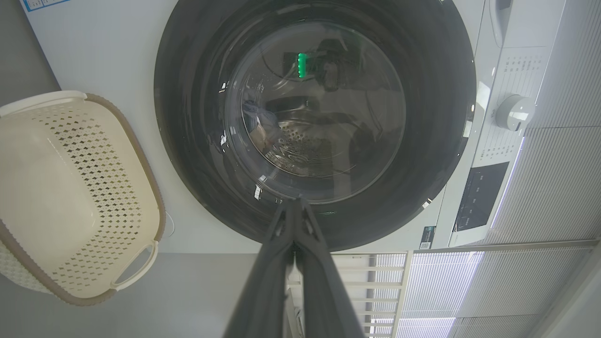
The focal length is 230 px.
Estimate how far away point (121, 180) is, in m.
0.454
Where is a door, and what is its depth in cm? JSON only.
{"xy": [188, 140], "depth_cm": 38.5}
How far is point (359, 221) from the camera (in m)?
0.432
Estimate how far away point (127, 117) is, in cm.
40.6
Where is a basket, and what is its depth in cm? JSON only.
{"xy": [70, 196], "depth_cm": 42.8}
